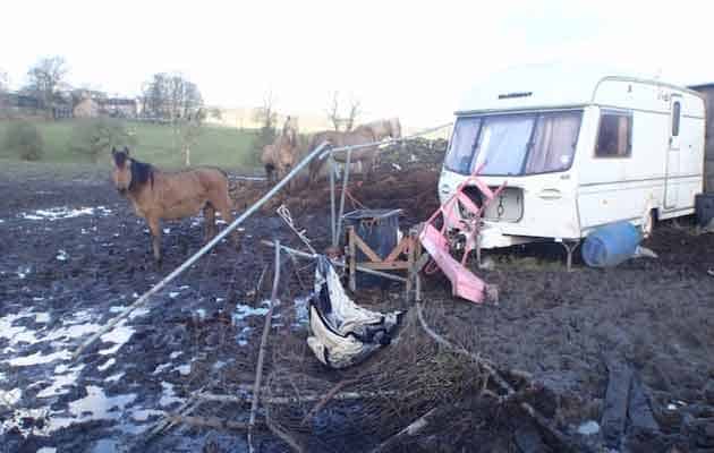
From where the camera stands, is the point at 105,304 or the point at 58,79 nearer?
the point at 105,304

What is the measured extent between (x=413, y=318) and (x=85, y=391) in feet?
9.45

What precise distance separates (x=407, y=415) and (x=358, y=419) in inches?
14.2

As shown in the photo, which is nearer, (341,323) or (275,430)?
(275,430)

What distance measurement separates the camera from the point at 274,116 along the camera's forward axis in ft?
124

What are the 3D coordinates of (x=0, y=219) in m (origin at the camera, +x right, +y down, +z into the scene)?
(-8.12, -0.17, 11.98)

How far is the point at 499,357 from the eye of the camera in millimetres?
4746

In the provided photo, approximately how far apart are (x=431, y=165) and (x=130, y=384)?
47.4ft

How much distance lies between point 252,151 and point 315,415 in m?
29.0

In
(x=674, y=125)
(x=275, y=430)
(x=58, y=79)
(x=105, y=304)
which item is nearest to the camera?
(x=275, y=430)

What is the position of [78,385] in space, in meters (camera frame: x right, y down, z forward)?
(-2.39, 1.37, 4.52)

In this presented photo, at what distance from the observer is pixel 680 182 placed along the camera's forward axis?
9852mm

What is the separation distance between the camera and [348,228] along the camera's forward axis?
21.1 feet

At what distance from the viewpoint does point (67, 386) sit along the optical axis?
4508 mm

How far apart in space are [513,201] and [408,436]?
5.47 m

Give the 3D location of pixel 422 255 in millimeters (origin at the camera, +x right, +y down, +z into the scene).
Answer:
(836, 371, 6750)

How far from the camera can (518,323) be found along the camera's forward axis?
561 cm

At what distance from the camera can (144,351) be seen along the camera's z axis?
205 inches

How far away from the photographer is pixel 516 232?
7.58m

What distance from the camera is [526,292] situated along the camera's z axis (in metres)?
6.63

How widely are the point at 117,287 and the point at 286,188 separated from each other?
27.5 feet

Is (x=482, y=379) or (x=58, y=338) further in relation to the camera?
(x=58, y=338)

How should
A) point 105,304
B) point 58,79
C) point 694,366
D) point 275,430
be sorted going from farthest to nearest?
point 58,79, point 105,304, point 694,366, point 275,430
